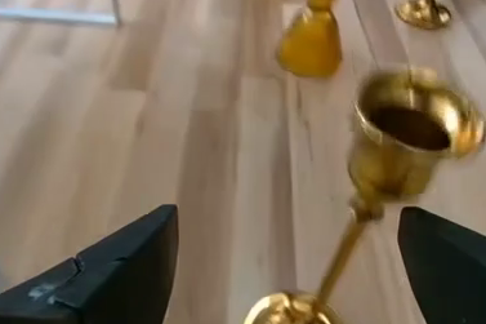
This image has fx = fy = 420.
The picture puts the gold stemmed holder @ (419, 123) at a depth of 0.105m.
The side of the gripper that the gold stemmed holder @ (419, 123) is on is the right.
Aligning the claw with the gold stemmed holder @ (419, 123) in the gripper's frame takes 0.031m to the right and 0.028m up.
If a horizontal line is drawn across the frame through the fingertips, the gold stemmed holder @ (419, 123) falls above it.
